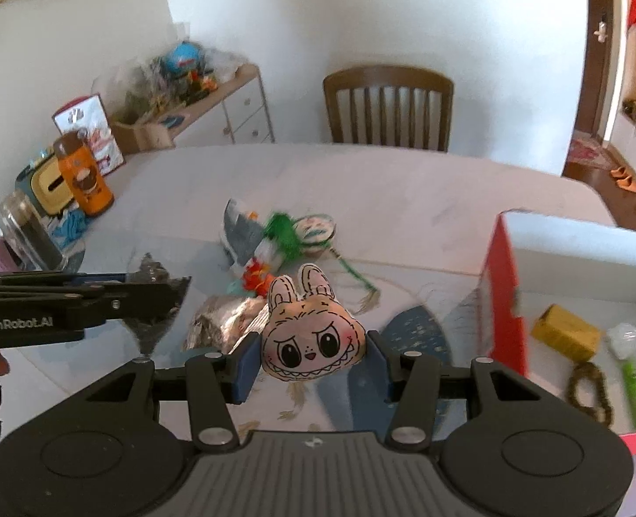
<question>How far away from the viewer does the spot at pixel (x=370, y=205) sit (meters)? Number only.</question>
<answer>0.478</answer>
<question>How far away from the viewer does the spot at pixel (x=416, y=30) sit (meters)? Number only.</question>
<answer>0.912</answer>
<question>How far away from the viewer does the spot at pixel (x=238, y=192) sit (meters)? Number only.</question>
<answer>0.554</answer>
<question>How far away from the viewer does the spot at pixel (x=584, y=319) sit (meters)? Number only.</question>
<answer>0.288</answer>
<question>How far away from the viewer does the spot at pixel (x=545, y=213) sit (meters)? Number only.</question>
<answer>0.420</answer>
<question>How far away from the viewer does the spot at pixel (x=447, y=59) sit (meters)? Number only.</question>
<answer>0.955</answer>
